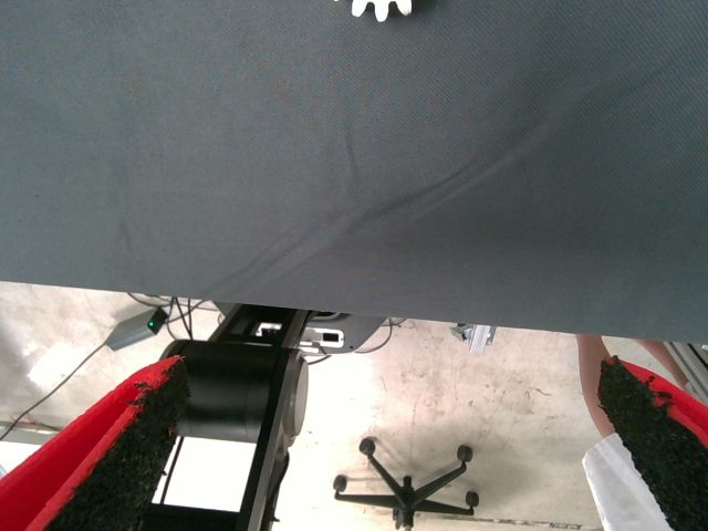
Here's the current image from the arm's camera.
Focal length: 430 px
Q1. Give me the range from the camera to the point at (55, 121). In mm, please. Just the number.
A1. 191

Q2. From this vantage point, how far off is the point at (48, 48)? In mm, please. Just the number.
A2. 172

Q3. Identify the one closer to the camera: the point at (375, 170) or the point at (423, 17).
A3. point at (423, 17)

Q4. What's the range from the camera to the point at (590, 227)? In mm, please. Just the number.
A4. 201

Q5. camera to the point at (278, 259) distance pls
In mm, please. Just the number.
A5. 227

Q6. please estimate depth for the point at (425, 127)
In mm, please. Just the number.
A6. 180

